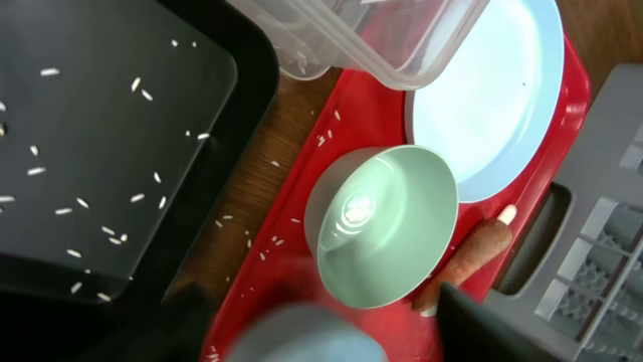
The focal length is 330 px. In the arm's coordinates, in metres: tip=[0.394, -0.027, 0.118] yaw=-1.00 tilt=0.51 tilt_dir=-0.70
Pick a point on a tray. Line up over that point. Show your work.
Tray: pixel (277, 281)
Going straight down, the gripper lands at: (223, 180)
Offset right in the image ≈ 0.034 m
Offset up in the image ≈ -0.085 m
Image right, in the arm's axes = (cos(yaw), sin(yaw)) = (cos(-1.00), sin(-1.00)) = (0.540, -0.841)
Image up, in the arm's axes = (-sin(yaw), cos(yaw)) = (0.841, 0.540)
Move = offset right × image right + offset up × image up = 0.034 × (0.540, -0.841) + (-0.085) × (0.841, 0.540) = (-0.053, -0.074) m
Goal = tip + move = (0.394, -0.027) + (-0.053, -0.074) = (0.341, -0.101) m
Distance to move = √((-0.053)² + (-0.074)²) = 0.091 m
Already lined up (within 0.02 m)? 0.091 ≥ 0.02, so no
